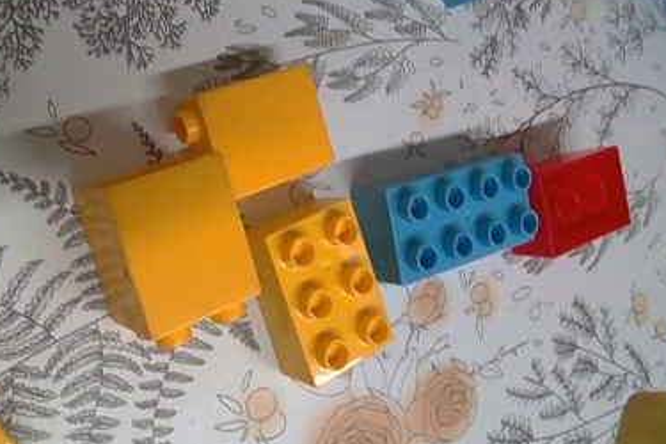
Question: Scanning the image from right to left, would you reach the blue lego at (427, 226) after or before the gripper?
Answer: before

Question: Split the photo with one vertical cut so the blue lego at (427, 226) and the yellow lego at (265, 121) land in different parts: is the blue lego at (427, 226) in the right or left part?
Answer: right

